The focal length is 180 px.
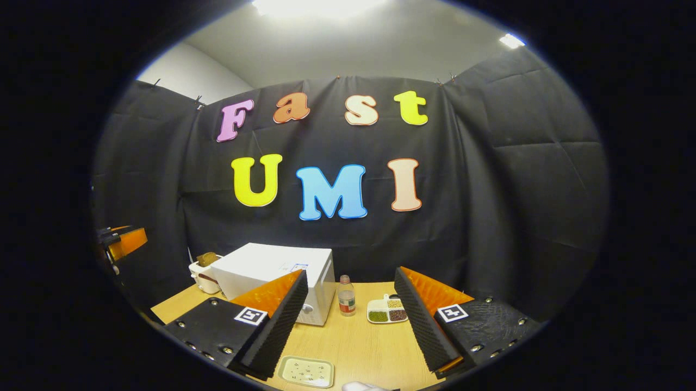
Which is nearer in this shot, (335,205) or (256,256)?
(256,256)

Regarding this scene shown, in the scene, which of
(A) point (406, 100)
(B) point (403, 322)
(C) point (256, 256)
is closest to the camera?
(B) point (403, 322)

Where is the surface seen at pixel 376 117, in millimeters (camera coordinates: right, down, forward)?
(150, -507, 841)

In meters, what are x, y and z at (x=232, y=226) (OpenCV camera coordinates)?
(-0.677, 0.179, 0.850)

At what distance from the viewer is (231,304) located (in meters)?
0.063

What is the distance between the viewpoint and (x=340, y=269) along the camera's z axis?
86.3 cm

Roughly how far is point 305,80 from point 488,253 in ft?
4.742

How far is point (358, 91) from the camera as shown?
831 millimetres

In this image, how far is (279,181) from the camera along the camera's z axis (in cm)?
84.9

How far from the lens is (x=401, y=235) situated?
0.846 meters

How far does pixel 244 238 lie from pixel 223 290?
459 millimetres

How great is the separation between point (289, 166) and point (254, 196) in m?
0.266

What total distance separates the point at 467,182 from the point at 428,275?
2.030 feet

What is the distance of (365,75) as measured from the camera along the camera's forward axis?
831mm

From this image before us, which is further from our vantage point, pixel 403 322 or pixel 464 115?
pixel 464 115

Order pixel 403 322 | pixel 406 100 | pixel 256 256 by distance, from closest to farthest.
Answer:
pixel 403 322 < pixel 256 256 < pixel 406 100

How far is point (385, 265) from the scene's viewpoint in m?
0.851

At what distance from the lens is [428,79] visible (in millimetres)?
820

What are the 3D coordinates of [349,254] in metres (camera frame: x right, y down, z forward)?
(0.008, 0.324, 0.861)

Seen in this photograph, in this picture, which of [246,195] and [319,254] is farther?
[246,195]

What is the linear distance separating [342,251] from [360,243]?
0.354ft

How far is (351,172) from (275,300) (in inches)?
31.49

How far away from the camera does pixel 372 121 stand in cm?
84.2
